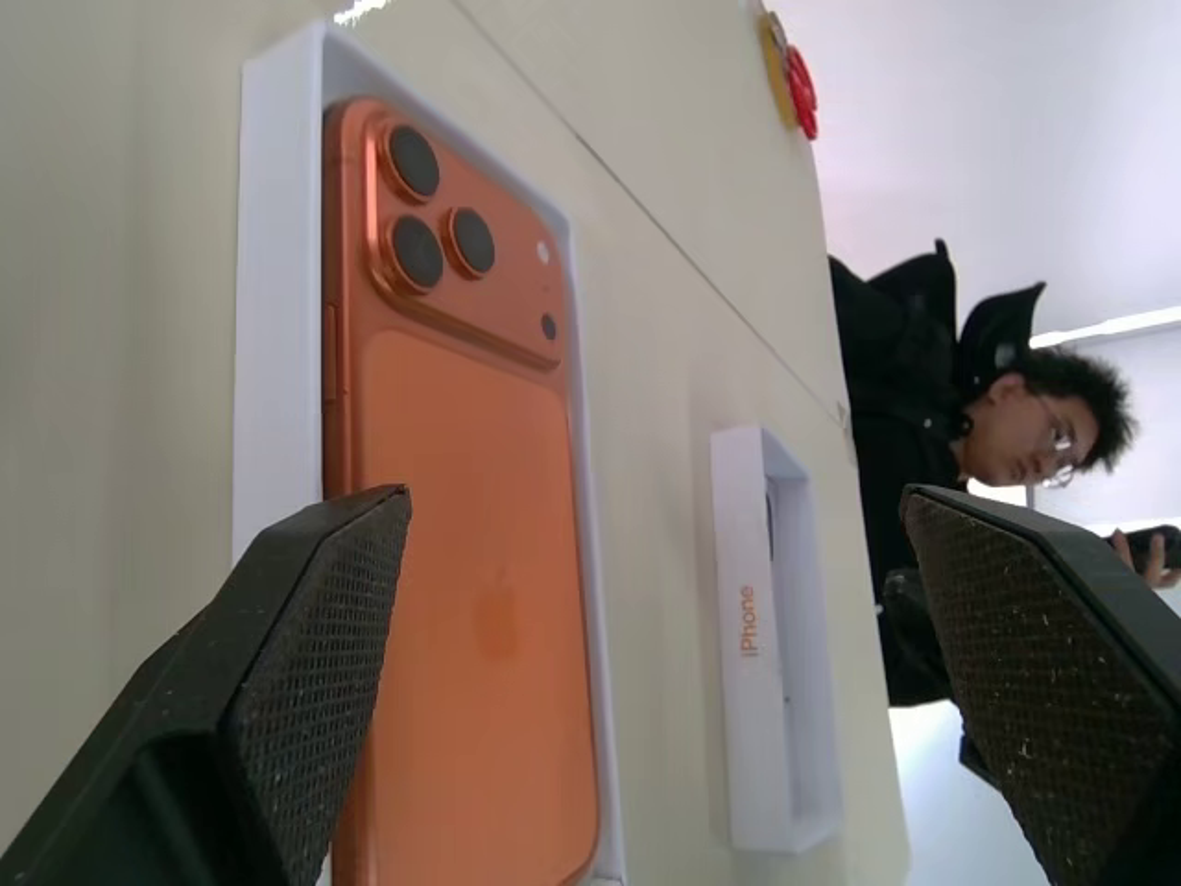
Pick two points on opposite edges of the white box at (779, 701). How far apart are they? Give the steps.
True size ≈ 18.3 cm
Edges: (765, 431), (788, 851)
Size in the image = √((788 - 765)² + (851 - 431)²) = 421 px
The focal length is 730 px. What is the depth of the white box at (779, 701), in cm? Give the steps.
Distance from the camera = focal length × true size / size in the image = 730 × 18.3 / 421 = 31.7 cm
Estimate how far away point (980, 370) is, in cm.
99.5
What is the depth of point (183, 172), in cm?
12.7
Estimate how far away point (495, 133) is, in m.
0.226
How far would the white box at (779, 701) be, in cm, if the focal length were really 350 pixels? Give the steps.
Distance from the camera = focal length × true size / size in the image = 350 × 18.3 / 421 = 15.2 cm
